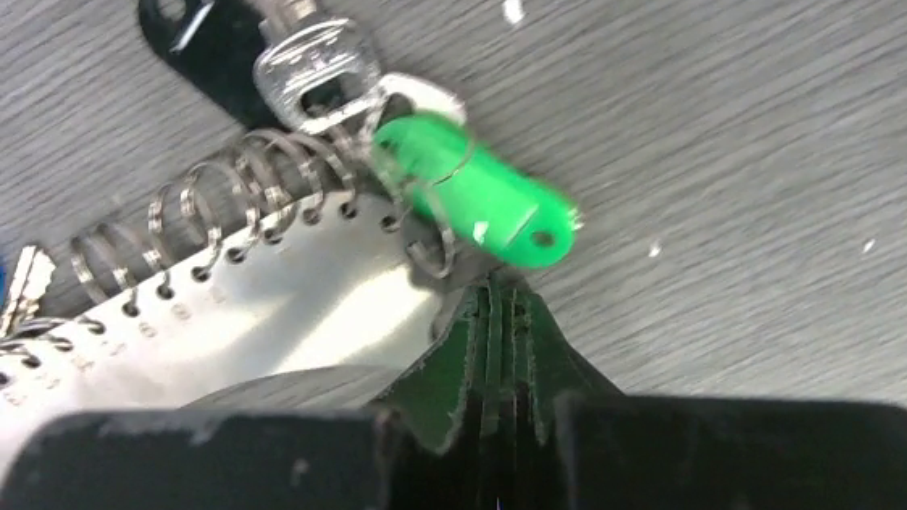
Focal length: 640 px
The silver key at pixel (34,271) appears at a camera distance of 0.154 m.
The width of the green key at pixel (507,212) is 0.018 m.
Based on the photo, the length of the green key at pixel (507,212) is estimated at 0.049 m.
